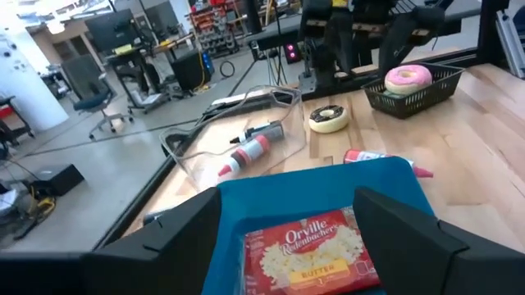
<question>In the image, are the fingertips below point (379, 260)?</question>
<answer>No</answer>
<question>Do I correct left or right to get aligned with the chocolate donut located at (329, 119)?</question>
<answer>Right</answer>
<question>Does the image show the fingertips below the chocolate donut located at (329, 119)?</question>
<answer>Yes</answer>
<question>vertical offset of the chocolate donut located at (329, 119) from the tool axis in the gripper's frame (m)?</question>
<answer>Down by 0.069 m</answer>
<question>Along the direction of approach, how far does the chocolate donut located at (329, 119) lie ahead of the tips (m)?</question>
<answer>0.428 m</answer>
